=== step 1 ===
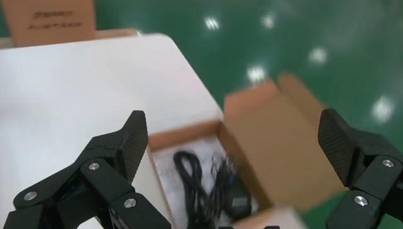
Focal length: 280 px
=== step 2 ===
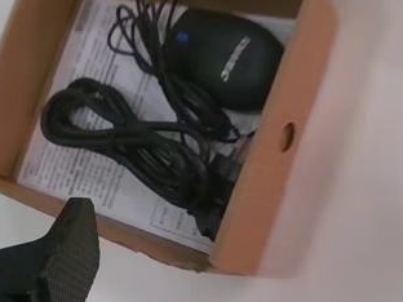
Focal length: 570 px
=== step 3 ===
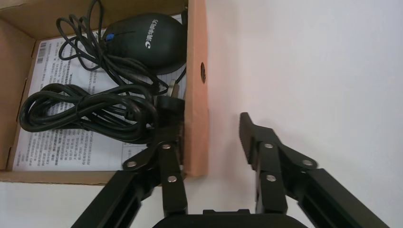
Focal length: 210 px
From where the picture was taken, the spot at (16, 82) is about 0.24 meters away.
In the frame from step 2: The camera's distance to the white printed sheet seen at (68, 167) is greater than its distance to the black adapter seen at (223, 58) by 0.08 meters.
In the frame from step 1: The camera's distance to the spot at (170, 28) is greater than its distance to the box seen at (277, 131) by 1.66 meters.
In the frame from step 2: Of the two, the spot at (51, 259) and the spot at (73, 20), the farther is the spot at (73, 20).
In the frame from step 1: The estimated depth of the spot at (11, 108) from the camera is 0.66 meters.
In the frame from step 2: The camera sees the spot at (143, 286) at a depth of 0.39 meters.
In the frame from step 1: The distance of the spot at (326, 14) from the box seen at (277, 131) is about 2.31 meters.
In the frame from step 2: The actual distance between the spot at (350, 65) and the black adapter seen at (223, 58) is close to 0.08 meters.
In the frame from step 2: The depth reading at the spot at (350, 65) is 0.35 meters.
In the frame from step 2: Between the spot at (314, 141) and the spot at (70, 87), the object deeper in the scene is the spot at (70, 87).
